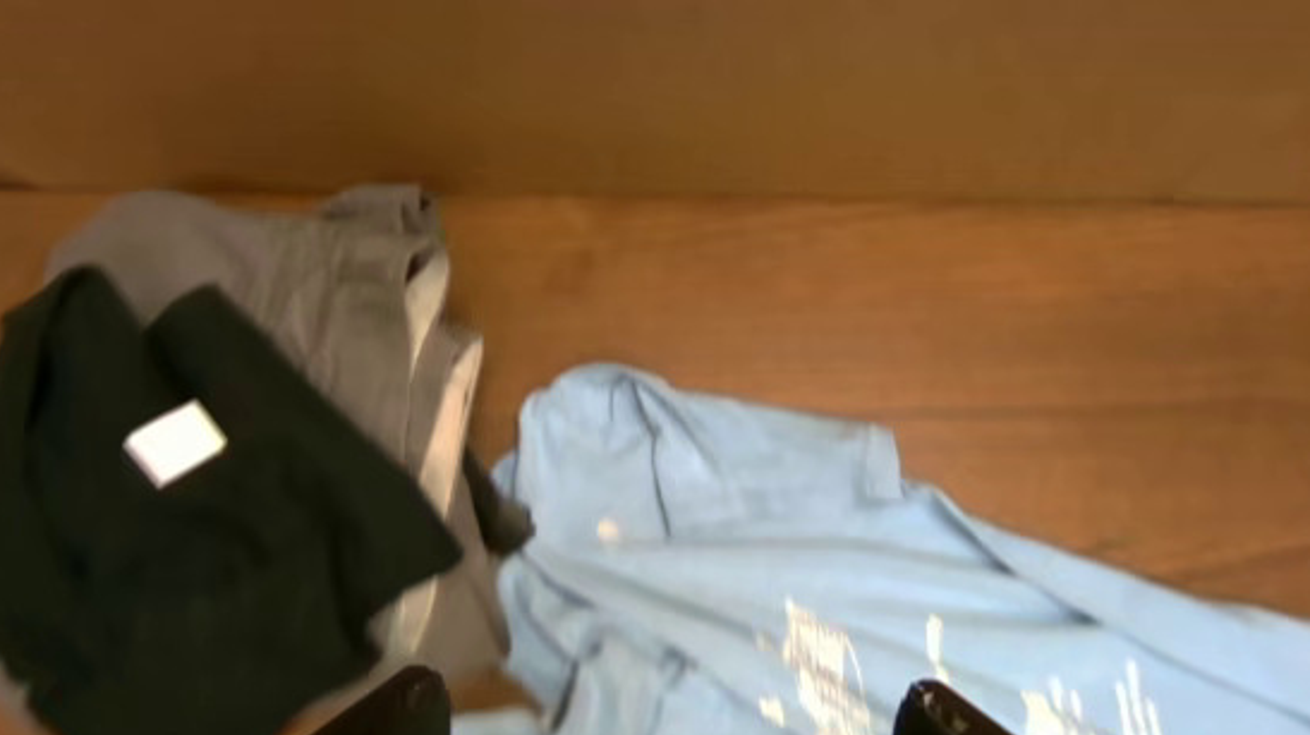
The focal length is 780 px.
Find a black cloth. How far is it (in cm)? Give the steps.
Pixel: (173, 602)
Opposite edges: (9, 674), (300, 376)
Apparent span = √((300 − 9)² + (674 − 376)²) = 417 px
Real span ≈ 19.2 cm
Depth = focal length × real span / apparent span = 780 × 19.2 / 417 = 35.9 cm
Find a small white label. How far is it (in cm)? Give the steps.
Pixel: (178, 441)
Opposite edges: (159, 416), (191, 470)
Apparent span = √((191 − 159)² + (470 − 416)²) = 63 px
Real span ≈ 3.0 cm
Depth = focal length × real span / apparent span = 780 × 3.0 / 63 = 37.1 cm
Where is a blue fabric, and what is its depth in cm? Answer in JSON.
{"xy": [748, 582], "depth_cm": 47.7}
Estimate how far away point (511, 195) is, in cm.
55.4
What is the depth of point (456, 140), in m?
0.50
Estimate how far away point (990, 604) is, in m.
0.48
